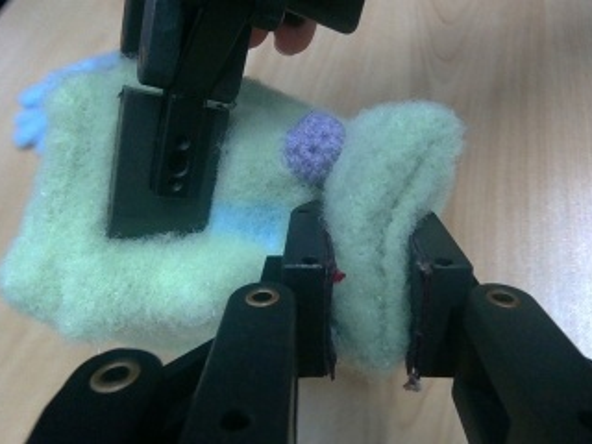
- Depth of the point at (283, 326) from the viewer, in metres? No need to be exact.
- About 0.06 metres
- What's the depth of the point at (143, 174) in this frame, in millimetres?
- About 89 millimetres
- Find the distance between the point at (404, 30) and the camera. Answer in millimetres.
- About 226 millimetres
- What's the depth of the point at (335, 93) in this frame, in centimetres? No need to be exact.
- About 22 centimetres
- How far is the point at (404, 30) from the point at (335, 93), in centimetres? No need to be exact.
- About 6 centimetres
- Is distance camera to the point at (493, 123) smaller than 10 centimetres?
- No
